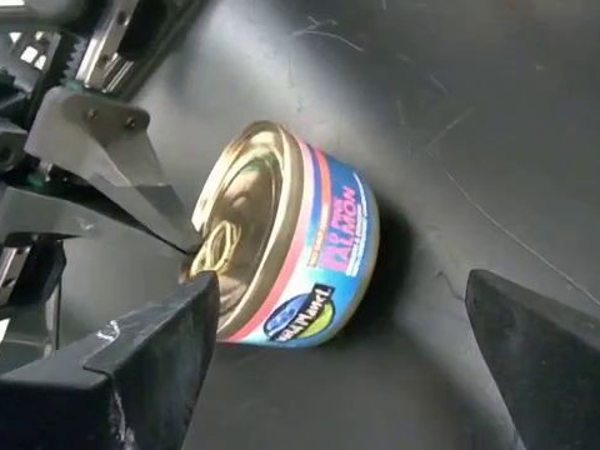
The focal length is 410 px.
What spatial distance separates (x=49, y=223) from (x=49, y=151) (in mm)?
32

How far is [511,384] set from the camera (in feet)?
0.283

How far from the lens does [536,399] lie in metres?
0.078

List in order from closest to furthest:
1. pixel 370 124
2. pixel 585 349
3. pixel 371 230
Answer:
pixel 585 349
pixel 371 230
pixel 370 124

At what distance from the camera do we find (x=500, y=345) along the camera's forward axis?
90 millimetres

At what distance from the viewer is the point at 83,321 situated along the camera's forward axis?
326 millimetres

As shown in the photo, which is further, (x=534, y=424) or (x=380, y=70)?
(x=380, y=70)

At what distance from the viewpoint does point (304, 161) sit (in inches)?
5.65

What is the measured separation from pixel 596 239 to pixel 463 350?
5.5 centimetres

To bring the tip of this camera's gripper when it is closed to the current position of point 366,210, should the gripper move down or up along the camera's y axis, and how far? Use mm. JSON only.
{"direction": "up", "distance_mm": 23}

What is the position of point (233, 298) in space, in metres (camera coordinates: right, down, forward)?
(-0.023, 0.025, 0.142)

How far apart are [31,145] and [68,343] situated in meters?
0.221

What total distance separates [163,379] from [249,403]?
0.405 feet

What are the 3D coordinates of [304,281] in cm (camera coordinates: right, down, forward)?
(0.2, 1.9, 13.8)

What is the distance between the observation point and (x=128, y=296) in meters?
0.296

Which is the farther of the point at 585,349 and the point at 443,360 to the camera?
the point at 443,360

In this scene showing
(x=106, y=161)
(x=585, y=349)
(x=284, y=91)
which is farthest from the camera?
(x=284, y=91)

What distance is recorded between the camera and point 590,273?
121 millimetres

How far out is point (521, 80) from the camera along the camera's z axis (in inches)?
6.32

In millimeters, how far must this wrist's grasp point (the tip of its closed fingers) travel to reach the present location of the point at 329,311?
40

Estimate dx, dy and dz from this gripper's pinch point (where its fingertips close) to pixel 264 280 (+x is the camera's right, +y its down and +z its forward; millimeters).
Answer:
(-26, 0, 25)

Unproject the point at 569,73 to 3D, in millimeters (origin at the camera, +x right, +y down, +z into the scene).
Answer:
(102, -57, 149)

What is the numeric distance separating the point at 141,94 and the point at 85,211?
0.325 meters

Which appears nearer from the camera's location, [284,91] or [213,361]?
[213,361]

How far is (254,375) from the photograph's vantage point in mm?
190

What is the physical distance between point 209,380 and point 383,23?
21.8 centimetres

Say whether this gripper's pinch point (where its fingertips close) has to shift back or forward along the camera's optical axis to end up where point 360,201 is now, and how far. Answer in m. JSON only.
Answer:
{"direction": "forward", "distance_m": 0.045}
